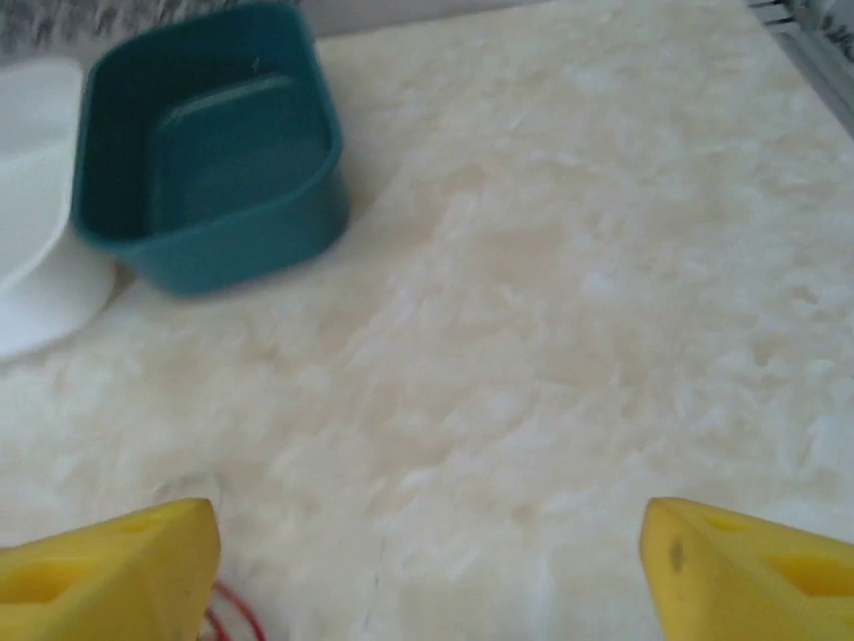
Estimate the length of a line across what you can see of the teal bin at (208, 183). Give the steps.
Actual size ≈ 16.0 cm
Opposite edges: (74, 193), (335, 115)
Size in the image = √((335 - 74)² + (193 - 115)²) = 272 px
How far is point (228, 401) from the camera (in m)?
0.295
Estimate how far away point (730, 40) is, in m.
0.411
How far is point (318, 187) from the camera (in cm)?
28.5
